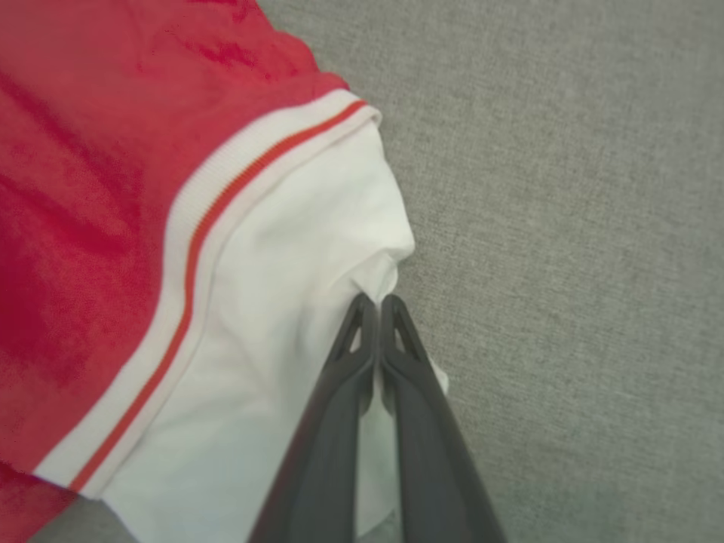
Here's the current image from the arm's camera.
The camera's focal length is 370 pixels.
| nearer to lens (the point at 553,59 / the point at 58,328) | the point at 58,328 |
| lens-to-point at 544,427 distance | 116 mm |
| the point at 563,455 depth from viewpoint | 115 mm |
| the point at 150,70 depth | 115 mm |
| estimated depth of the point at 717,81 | 136 mm |
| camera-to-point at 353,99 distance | 116 mm |
